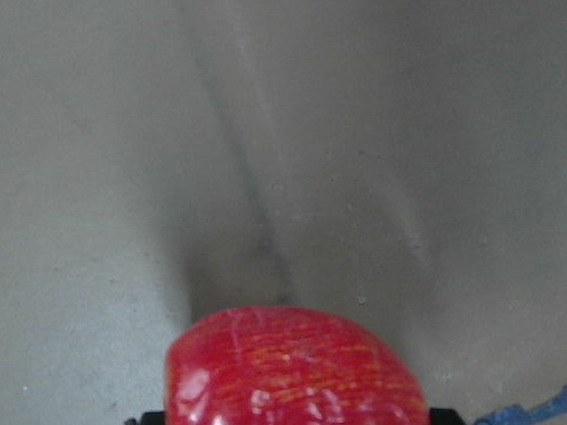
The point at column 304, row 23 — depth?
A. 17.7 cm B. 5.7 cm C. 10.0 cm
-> A
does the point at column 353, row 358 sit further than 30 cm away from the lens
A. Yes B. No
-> B
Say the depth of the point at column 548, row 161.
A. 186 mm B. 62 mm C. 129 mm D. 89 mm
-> A
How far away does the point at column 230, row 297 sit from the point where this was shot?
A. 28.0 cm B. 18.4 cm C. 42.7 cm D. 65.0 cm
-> B
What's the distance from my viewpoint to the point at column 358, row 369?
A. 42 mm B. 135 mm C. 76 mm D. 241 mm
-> B
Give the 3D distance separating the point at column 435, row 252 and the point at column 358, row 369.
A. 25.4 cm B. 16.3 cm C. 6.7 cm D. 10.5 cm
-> C
